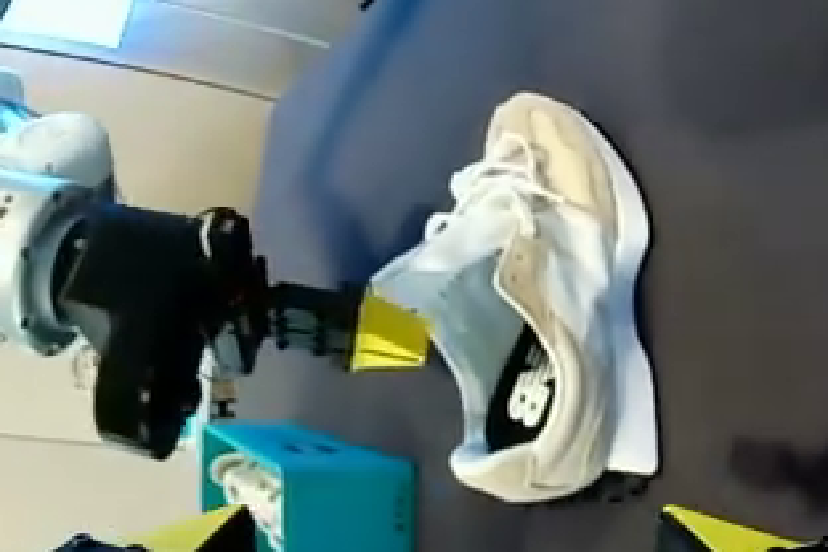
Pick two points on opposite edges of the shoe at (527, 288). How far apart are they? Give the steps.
Actual size: about 20.5 cm
Endpoints: (474, 166), (606, 470)
Apparent size = sqrt((606 - 474)^2 + (470 - 166)^2) = 331 px
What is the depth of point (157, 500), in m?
2.243
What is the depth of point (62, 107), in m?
1.702
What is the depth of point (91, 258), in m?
0.224
